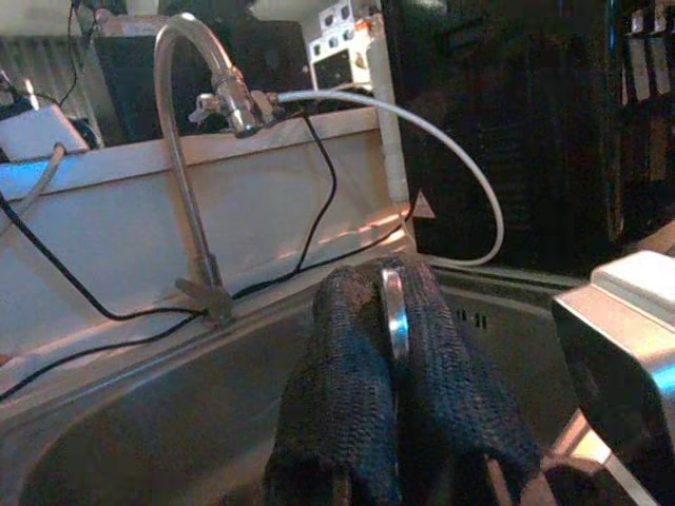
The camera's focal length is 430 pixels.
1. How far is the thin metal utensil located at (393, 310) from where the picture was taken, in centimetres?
7.4
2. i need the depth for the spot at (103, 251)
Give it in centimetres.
48.6
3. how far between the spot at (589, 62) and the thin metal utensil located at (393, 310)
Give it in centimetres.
44.4
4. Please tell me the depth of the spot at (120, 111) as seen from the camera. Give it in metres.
0.554
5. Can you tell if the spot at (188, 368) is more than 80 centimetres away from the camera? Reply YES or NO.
NO.
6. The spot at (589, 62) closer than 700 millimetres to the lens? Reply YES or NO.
YES.
